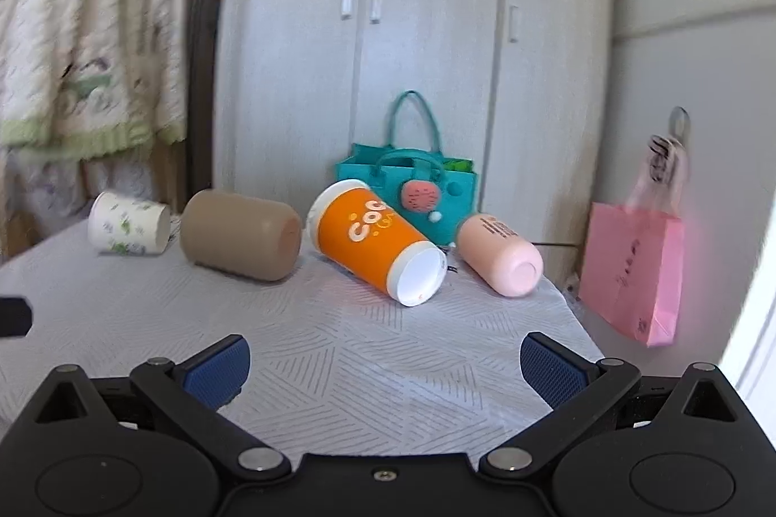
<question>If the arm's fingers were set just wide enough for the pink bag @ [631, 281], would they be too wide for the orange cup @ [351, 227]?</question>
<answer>yes</answer>
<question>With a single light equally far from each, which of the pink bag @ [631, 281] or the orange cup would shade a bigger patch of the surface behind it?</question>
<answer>the pink bag</answer>
